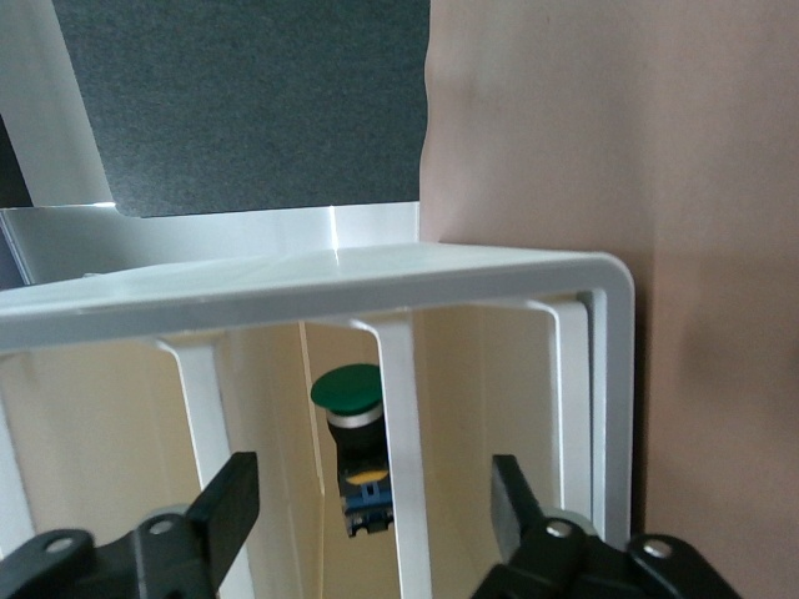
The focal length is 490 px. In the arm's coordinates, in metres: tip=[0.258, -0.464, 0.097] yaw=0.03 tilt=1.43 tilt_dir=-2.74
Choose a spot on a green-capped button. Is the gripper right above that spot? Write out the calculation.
Green-capped button: pixel (351, 389)
Going straight down, the gripper lands at: (655, 448)
Offset right in the picture: about -0.066 m
Offset up in the picture: about -0.006 m, after correcting for the viewing angle (in raw pixels, the point is above the landing spot)
Picture right, in the arm's axes = (cos(yaw), sin(yaw)) = (cos(0.03), sin(0.03)) = (1.000, 0.030)
Picture up, in the arm's axes = (-sin(yaw), cos(yaw)) = (-0.030, 1.000)
Move = offset right * picture right + offset up * picture up = -0.066 * (1.000, 0.030) + (-0.006) * (-0.030, 1.000) = (-0.066, -0.008) m
Target = tip + move = (0.258, -0.464) + (-0.066, -0.008) = (0.192, -0.472) m
Length of the move = sqrt((-0.066)^2 + (-0.008)^2) = 0.066 m
Lined up (within 0.02 m)? 0.066 >= 0.02, so no
